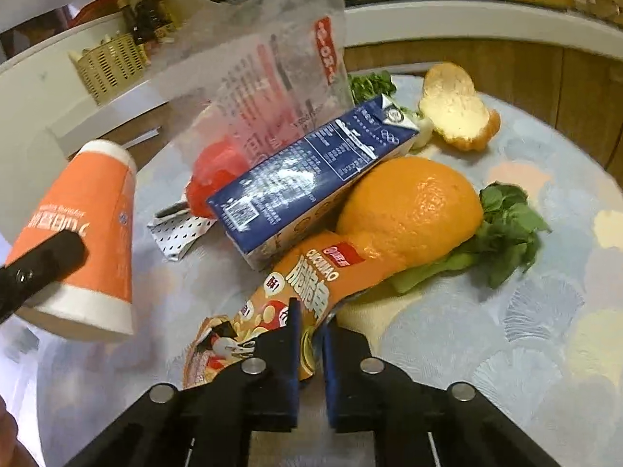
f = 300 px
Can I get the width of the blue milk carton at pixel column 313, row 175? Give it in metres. Best guess: 0.041 metres.
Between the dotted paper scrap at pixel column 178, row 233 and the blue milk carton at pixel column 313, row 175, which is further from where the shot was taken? My answer is the dotted paper scrap.
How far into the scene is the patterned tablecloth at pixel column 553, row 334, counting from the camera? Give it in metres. 0.110 metres.
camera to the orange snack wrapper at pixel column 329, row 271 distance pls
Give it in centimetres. 12.8 centimetres, roughly.
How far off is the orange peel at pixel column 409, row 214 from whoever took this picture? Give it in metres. Somewhere near 0.136 metres.
